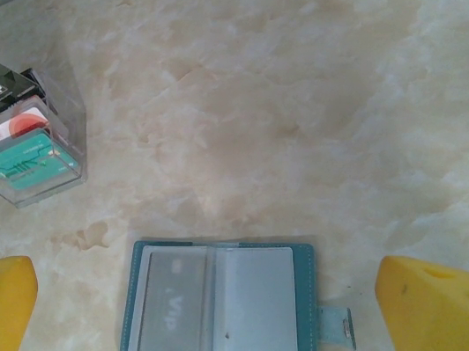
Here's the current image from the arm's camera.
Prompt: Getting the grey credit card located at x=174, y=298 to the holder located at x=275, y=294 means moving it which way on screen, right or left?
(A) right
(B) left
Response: (A) right

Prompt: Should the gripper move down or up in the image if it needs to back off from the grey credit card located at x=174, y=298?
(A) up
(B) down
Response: (A) up

